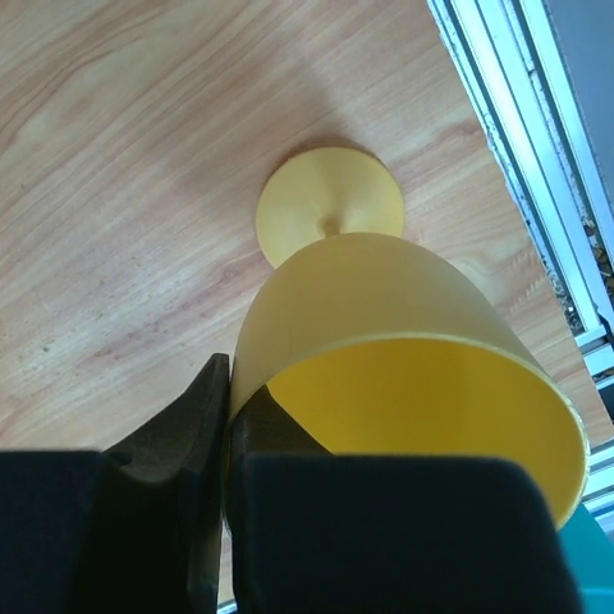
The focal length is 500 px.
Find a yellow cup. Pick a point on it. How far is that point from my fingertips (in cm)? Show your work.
Where the fingertips would meet: pixel (233, 369), depth ≈ 14.9 cm
Yellow cup: pixel (358, 326), depth ≈ 10.3 cm
Ahead = object depth - fingertip depth = 10.3 - 14.9 = -4.6 cm
Right of the fingertips ≈ 2.8 cm
Down from the fingertips ≈ -1.5 cm
Distance = √(ahead² + right² + down²) = √((-4.6)² + 2.8² + (-1.5)²) = 5.6 cm
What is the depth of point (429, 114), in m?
0.24
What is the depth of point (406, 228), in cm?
26.5
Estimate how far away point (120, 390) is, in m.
0.32
